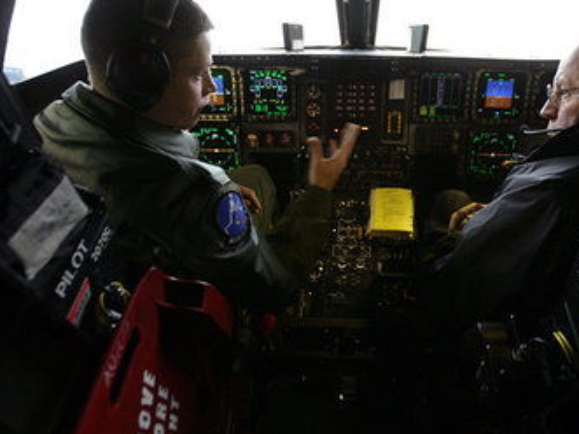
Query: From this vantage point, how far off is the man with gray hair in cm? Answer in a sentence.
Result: The man with gray hair has a depth from the camera of 74.2 centimeters.
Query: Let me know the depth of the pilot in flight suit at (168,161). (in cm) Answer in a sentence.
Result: In camera coordinates, the pilot in flight suit at (168,161) has a depth of 66.4 centimeters.
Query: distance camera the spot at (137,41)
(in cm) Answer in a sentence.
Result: The spot at (137,41) lies at roughly 67.2 centimeters from the camera.
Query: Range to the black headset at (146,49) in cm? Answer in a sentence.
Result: Along the camera's viewing axis, the black headset at (146,49) is 67.2 centimeters out.
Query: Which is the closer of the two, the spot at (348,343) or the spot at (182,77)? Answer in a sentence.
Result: Between the spot at (182,77) and the spot at (348,343), the nearer to the camera turns out to be the spot at (182,77).
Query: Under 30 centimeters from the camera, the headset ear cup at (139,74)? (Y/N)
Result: N
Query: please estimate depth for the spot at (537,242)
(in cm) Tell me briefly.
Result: The scene depth at the spot at (537,242) is 73.7 centimeters.
